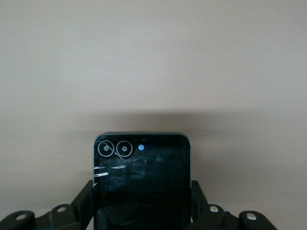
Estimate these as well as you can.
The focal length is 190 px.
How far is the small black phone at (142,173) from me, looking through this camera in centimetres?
Its depth is about 13.3 cm.
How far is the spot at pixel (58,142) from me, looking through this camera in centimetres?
Its depth is about 19.7 cm.
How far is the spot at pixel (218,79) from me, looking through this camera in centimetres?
Its depth is about 19.2 cm.
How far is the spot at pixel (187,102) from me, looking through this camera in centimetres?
Its depth is about 19.5 cm.
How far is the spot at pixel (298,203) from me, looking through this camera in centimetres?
Its depth is about 21.4 cm.
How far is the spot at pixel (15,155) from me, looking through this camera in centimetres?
Its depth is about 19.8 cm.
